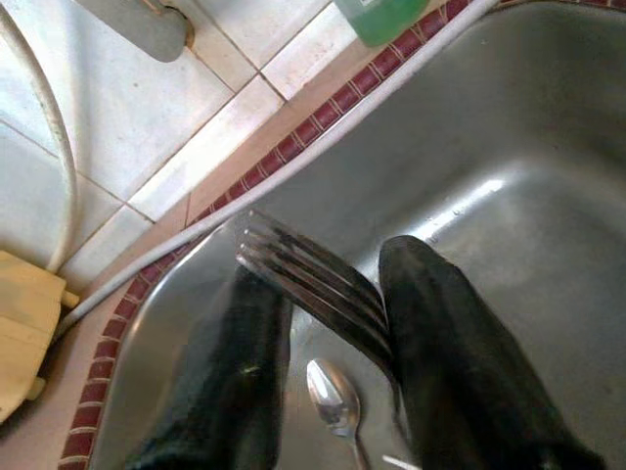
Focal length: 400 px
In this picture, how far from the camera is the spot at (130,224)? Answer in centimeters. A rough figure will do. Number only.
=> 41
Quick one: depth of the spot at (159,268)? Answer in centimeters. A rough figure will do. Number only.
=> 34
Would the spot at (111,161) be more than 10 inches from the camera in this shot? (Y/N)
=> Y.
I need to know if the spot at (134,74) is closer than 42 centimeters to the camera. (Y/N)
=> Y.
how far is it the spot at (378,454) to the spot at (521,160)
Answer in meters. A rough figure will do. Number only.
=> 0.24
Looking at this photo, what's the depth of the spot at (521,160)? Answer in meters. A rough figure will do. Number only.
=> 0.30
